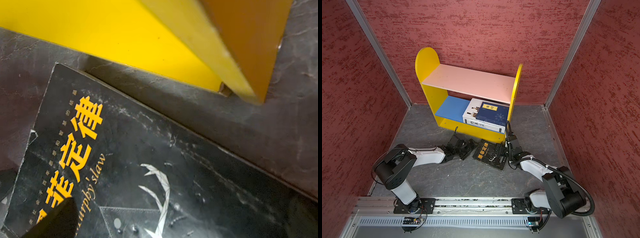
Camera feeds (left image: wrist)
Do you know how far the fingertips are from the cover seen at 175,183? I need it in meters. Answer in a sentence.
The cover seen at 175,183 lies roughly 0.036 m from the fingertips.
